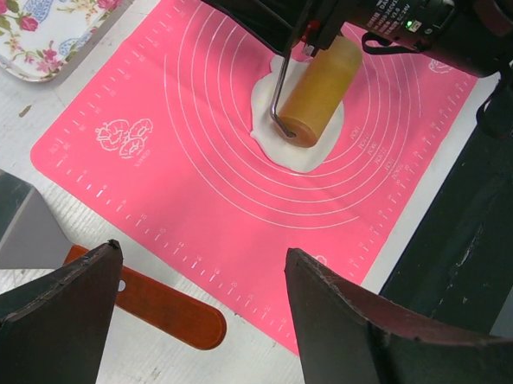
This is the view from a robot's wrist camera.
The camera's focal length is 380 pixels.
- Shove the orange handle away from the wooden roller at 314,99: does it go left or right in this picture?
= left
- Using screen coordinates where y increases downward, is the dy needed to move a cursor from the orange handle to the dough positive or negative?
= negative
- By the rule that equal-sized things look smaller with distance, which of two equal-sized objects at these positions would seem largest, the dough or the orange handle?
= the orange handle
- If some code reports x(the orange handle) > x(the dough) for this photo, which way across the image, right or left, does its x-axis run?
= left
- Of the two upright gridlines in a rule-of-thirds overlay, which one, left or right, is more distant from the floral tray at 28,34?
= right
